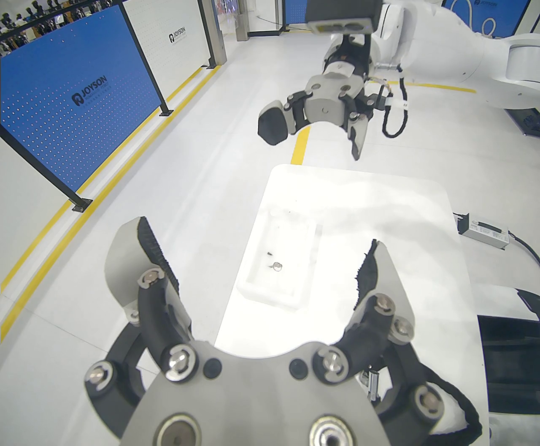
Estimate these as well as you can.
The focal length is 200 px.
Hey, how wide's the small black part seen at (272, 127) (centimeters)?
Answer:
Approx. 4.1 centimetres.
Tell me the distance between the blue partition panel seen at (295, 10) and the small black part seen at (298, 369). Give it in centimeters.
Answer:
Approx. 552.7 centimetres.
